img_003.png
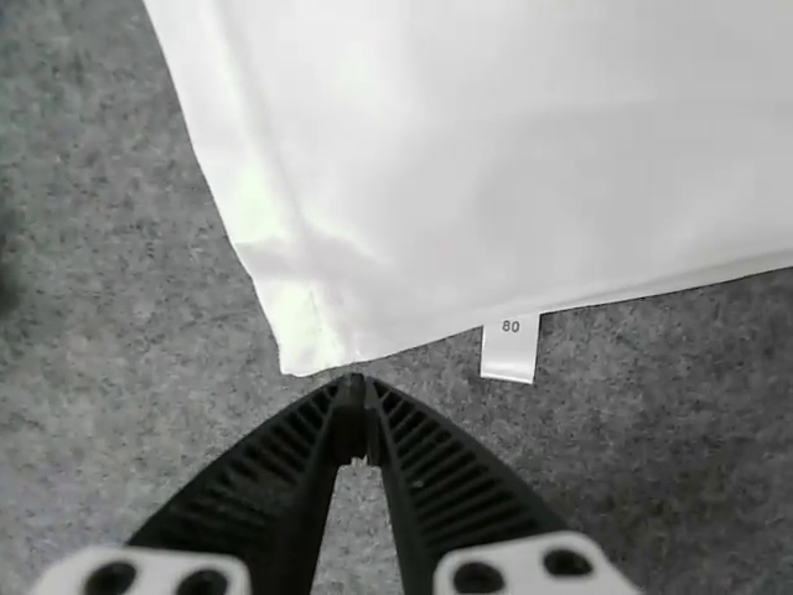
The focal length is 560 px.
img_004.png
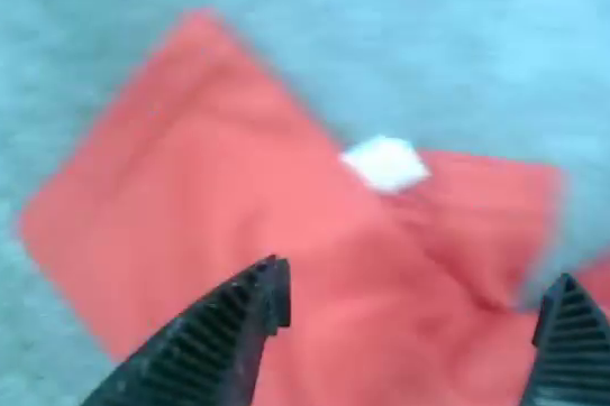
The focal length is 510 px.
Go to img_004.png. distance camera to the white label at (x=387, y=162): 18 centimeters.
